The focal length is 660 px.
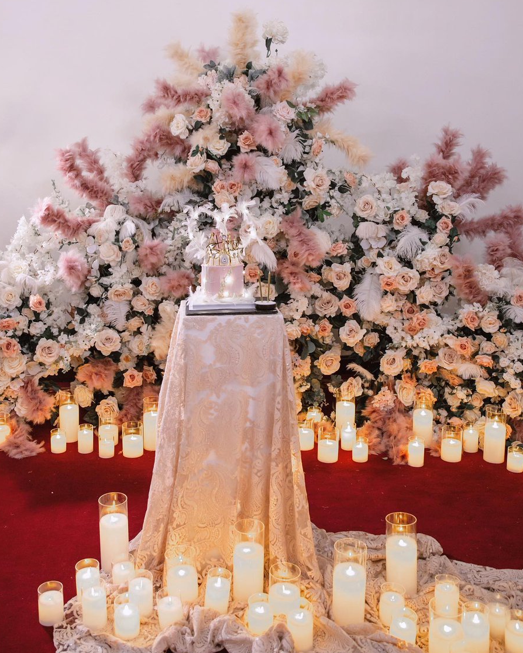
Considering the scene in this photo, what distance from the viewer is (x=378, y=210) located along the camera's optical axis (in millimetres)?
4106

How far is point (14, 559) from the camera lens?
2759 mm

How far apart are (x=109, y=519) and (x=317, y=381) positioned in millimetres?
2017

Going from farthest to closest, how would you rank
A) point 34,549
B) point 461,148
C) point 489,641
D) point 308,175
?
point 461,148, point 308,175, point 34,549, point 489,641

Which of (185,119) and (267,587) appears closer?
(267,587)

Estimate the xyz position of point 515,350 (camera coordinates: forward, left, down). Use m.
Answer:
(3.93, -1.52, 0.15)

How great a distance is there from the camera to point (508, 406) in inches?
157

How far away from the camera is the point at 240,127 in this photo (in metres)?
4.09

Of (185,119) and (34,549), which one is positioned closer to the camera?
(34,549)

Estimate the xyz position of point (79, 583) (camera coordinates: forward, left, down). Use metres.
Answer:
(2.38, 0.66, 0.93)

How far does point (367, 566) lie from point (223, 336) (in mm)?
1136

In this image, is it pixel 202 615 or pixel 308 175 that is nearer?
pixel 202 615

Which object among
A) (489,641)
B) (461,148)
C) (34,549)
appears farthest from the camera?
(461,148)

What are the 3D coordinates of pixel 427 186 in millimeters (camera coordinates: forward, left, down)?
(4243, -1072, -902)

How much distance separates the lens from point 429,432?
4.07 metres

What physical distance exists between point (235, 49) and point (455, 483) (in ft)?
9.54

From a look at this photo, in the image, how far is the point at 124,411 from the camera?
4.26 m

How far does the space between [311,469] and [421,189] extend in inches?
76.4

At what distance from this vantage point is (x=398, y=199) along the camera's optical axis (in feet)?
13.8

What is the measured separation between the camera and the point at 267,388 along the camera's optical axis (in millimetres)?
2495

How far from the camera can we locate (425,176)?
13.9ft

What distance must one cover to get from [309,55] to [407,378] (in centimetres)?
209

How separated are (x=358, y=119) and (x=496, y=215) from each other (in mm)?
1273
